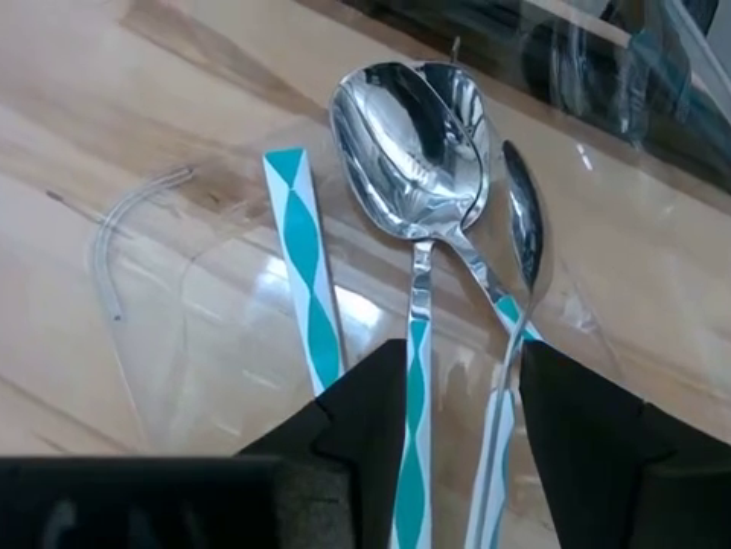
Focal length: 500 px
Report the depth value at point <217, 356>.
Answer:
16 cm.
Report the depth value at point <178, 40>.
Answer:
19 cm.
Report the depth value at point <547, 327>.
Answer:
14 cm.
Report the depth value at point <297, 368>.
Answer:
15 cm.
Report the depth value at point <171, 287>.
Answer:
16 cm.
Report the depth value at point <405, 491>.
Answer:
13 cm.
